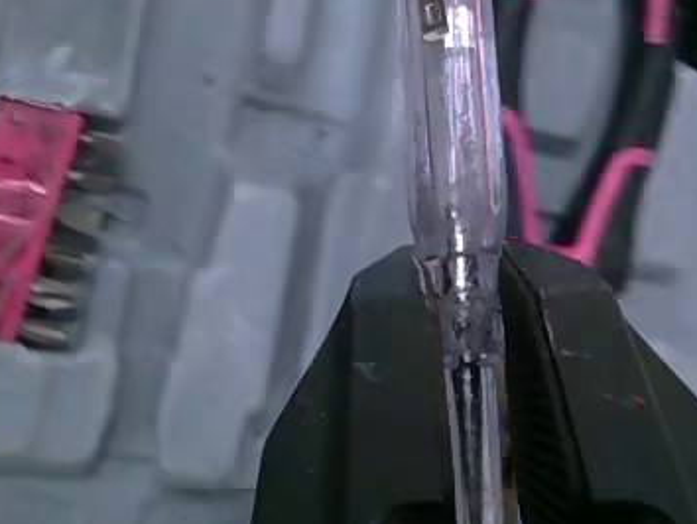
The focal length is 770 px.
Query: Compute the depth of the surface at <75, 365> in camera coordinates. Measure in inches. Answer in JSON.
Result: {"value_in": 6.1}
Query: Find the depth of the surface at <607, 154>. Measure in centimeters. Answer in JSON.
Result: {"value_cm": 19.1}
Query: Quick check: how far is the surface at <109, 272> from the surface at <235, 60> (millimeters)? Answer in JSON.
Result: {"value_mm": 53}
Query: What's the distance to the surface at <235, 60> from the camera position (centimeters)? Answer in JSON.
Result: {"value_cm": 16.9}
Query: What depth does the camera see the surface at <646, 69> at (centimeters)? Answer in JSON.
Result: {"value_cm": 19.1}
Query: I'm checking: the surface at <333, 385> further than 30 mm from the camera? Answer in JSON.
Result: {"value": true}
